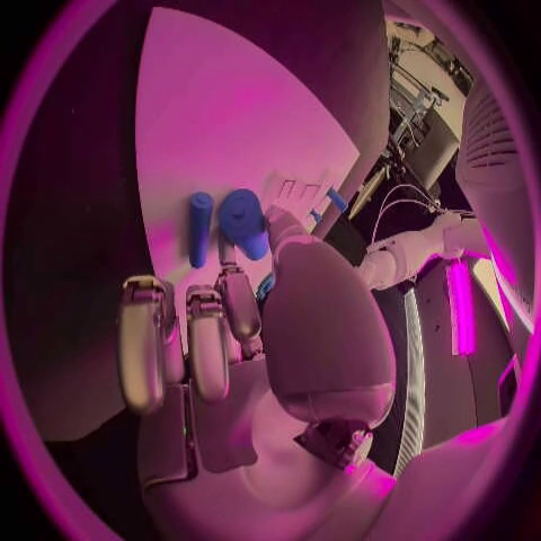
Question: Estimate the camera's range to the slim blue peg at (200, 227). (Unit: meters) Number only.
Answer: 0.09

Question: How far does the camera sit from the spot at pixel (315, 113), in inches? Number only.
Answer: 4

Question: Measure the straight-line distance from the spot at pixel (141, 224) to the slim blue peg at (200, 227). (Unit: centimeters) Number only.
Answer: 4

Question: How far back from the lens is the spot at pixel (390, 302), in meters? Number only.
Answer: 2.12

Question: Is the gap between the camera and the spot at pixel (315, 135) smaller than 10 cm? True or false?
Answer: False

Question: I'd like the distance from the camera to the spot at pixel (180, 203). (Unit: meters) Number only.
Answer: 0.08

